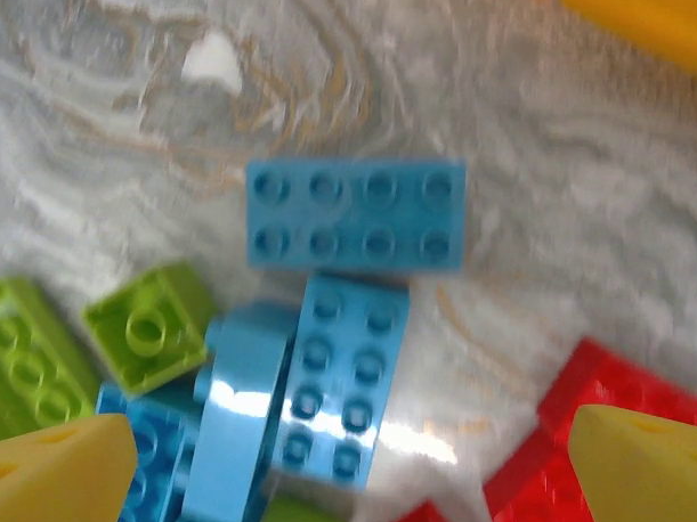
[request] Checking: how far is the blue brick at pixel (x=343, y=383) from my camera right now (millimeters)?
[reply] 136 millimeters, roughly.
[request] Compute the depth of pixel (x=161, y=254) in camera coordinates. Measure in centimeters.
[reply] Estimated at 15.7 centimeters.
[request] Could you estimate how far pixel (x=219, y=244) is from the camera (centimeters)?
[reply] Around 15.4 centimeters.
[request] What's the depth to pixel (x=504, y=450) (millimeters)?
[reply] Estimated at 153 millimeters.
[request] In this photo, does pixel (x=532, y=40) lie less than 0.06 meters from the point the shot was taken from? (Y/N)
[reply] N.
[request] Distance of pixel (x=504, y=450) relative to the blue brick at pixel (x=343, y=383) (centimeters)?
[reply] Estimated: 6.5 centimeters.
